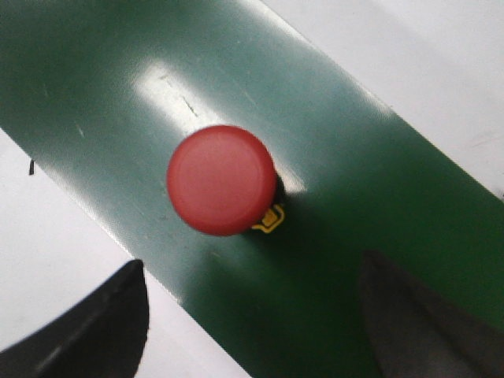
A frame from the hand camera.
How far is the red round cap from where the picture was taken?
0.115 m
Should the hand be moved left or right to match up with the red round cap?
left
